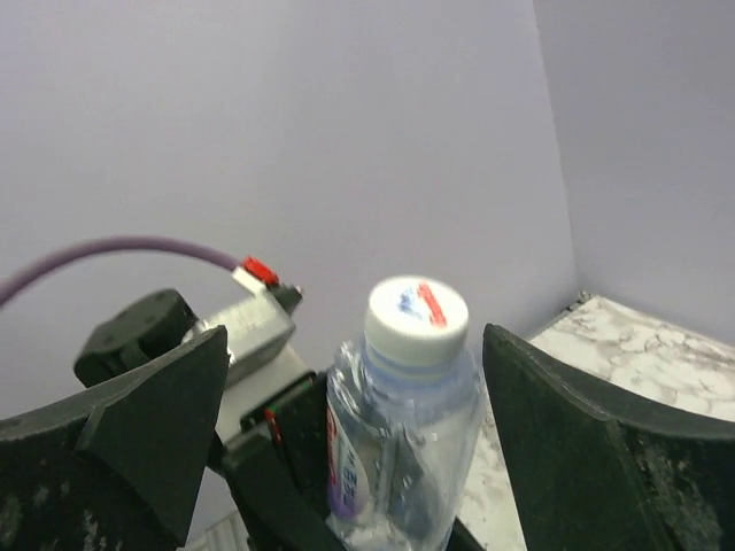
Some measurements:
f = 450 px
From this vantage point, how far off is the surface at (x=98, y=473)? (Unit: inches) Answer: 3.1 in
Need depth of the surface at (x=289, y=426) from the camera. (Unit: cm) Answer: 22.4 cm
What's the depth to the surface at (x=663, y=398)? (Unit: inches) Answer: 25.9 in
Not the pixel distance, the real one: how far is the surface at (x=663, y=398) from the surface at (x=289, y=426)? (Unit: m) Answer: 0.651 m
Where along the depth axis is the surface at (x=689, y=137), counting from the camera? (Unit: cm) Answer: 60.7 cm
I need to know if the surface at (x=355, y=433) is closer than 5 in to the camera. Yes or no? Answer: no
